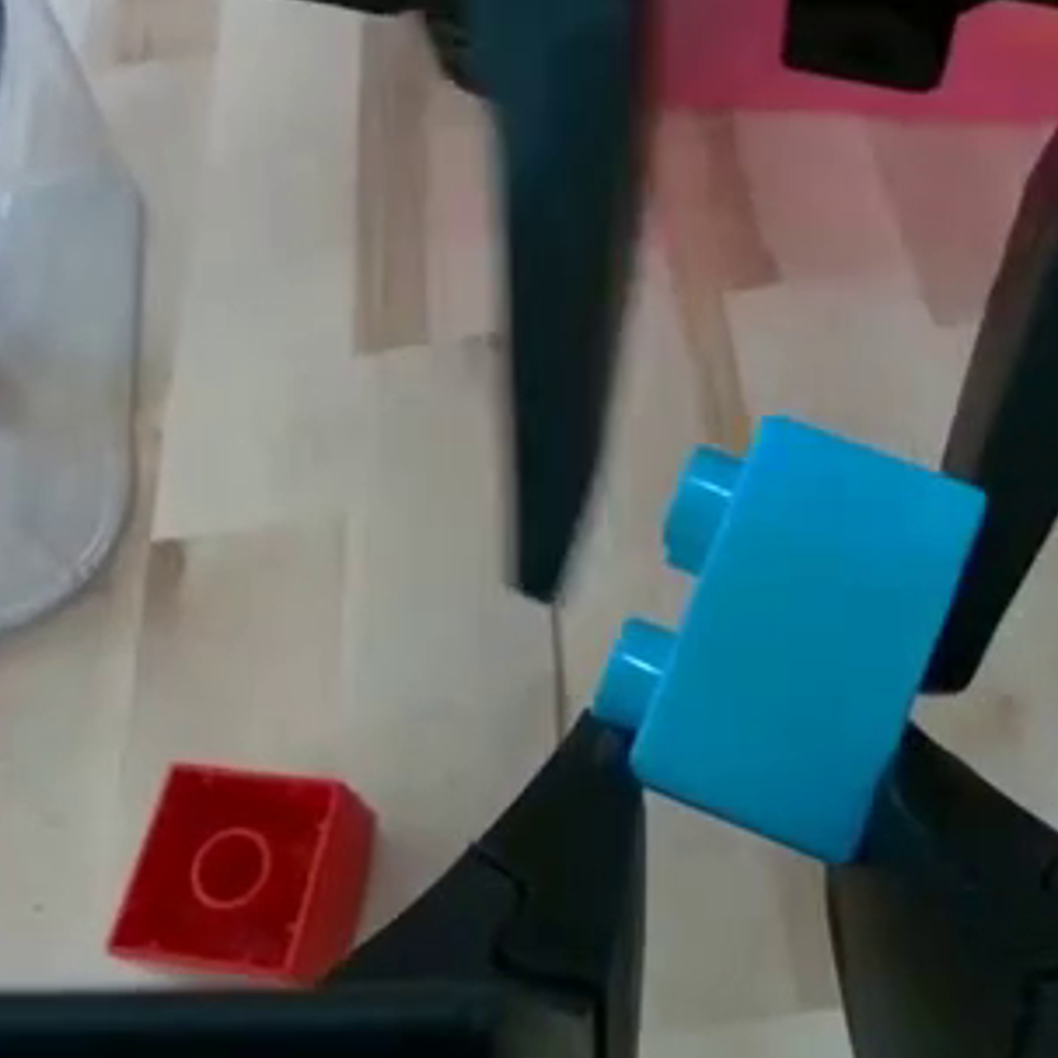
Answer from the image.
1. Suppose we store range-from-camera for the blue brick at (804,626) and the red brick at (242,874). Which gets the maximum of the two ranges, the red brick at (242,874) or the blue brick at (804,626)?
the red brick
2. After a horizontal flip of the picture, would the blue brick at (804,626) sit further to the right or left than the red brick at (242,874)?
left
3. If the camera image is displayed rotated a half-turn, which side, right or left, would the blue brick at (804,626) be on relative to the red brick at (242,874)?
left
4. Picture a shutter sliding down over the image from the top. Which gets covered first: the red brick at (242,874) or the blue brick at (804,626)?
the blue brick
5. If a background remover erased everything farther away than the nearer of the red brick at (242,874) and the blue brick at (804,626), would the red brick at (242,874) be erased?
yes
